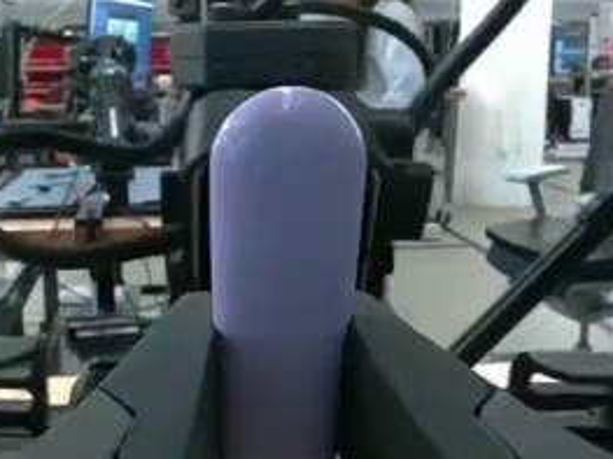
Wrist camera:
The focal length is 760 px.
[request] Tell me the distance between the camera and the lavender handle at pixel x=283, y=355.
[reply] The lavender handle at pixel x=283, y=355 appears at a camera distance of 3.7 in.
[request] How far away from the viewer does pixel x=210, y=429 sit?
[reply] Seen from the camera, pixel x=210, y=429 lies at a depth of 3.3 in.
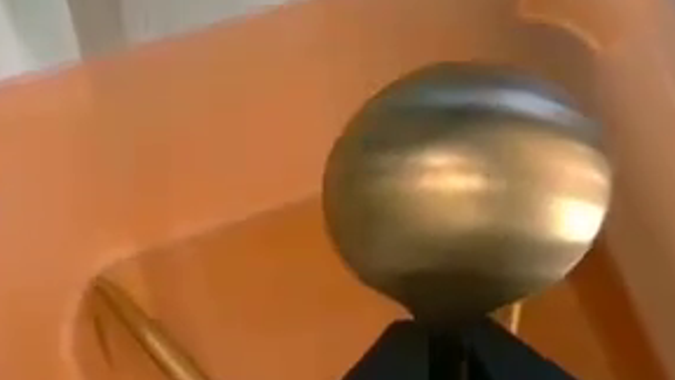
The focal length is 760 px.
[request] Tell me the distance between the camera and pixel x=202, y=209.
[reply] Pixel x=202, y=209 appears at a camera distance of 6.7 in.
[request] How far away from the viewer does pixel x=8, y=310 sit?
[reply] Seen from the camera, pixel x=8, y=310 lies at a depth of 6.5 in.
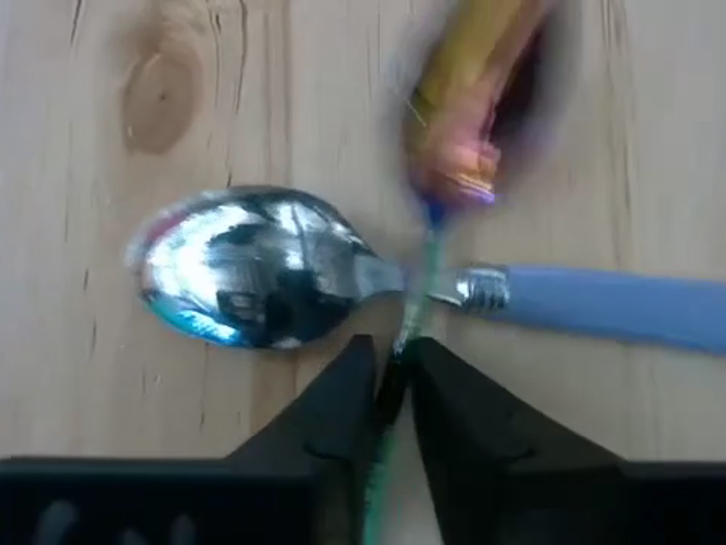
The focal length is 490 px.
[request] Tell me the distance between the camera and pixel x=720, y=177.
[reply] Pixel x=720, y=177 appears at a camera distance of 4.2 in.
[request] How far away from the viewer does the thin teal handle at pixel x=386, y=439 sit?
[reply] Seen from the camera, the thin teal handle at pixel x=386, y=439 lies at a depth of 3.6 in.
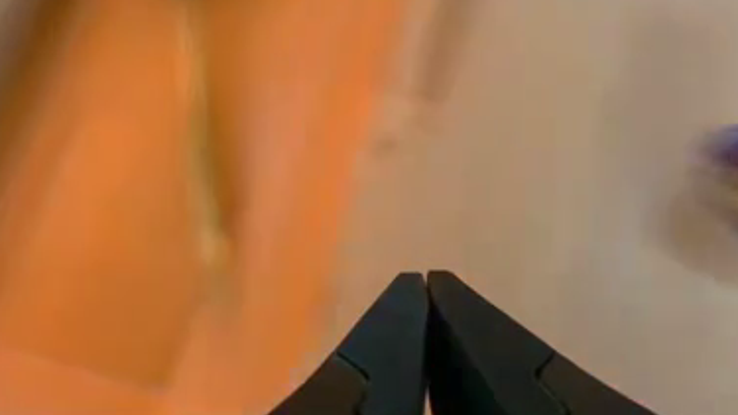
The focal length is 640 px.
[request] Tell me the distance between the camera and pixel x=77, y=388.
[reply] Pixel x=77, y=388 appears at a camera distance of 6.8 in.
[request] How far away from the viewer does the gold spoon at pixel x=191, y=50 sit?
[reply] Seen from the camera, the gold spoon at pixel x=191, y=50 lies at a depth of 8.0 in.
